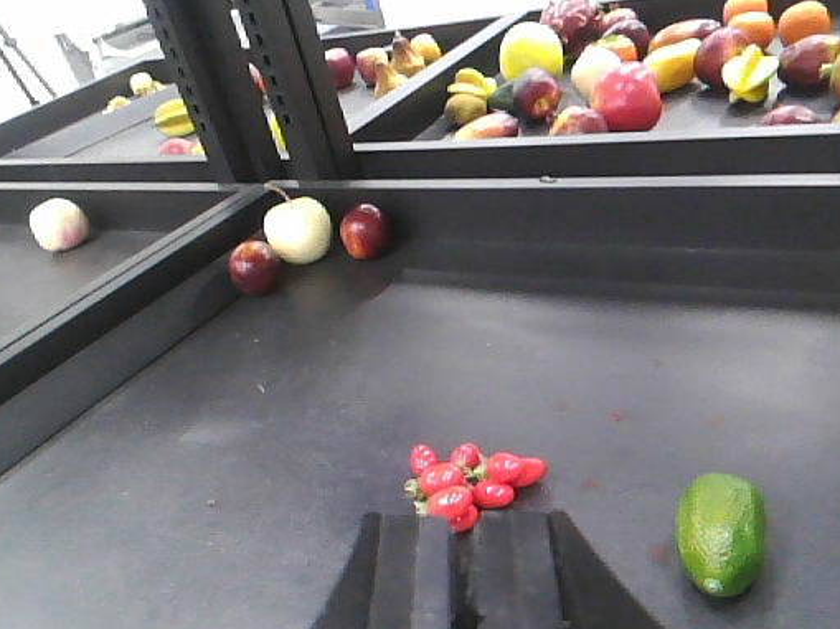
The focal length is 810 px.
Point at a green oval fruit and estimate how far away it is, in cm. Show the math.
Location: (722, 506)
Endpoints: (721, 474), (721, 596)
Size in pixels = 596 - 474 = 122 px
Physical size ≈ 7.3 cm
Distance = focal length * physical size / size in pixels = 810 * 7.3 / 122 = 48.5 cm
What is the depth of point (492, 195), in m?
0.926
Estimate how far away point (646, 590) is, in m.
0.492
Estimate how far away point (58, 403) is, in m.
0.811
